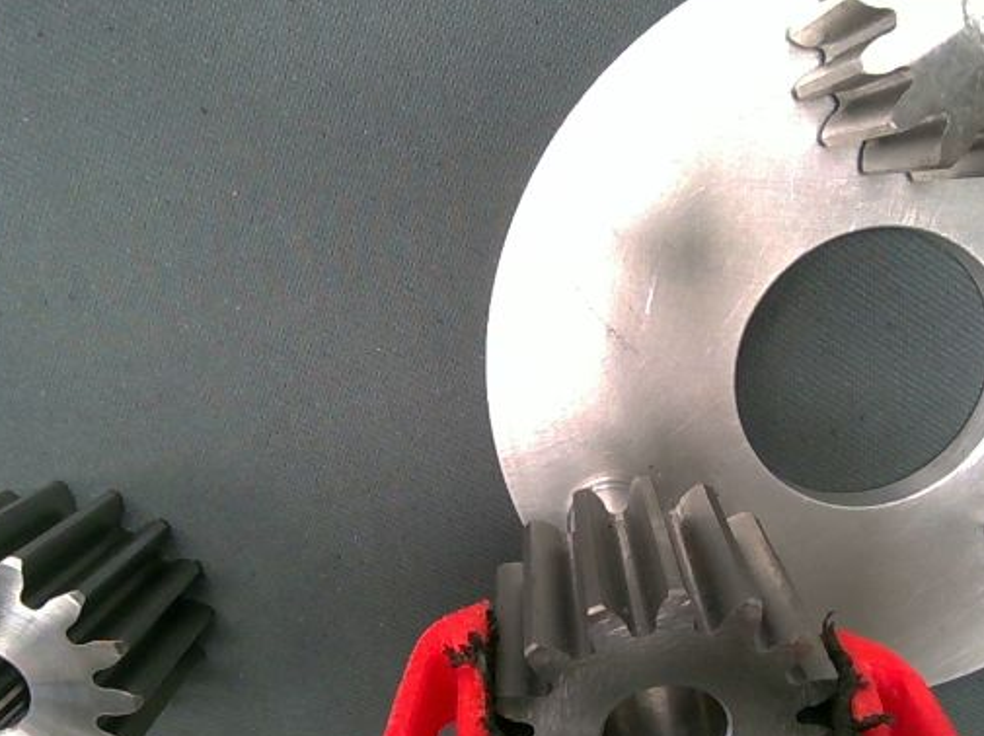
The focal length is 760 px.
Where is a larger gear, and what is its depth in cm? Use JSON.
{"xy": [665, 659], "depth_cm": 8.2}
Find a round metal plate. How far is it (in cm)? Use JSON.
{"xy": [686, 182], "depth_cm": 12.6}
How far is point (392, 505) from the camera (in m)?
0.148
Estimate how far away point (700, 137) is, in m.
0.124
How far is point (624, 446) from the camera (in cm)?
14.0
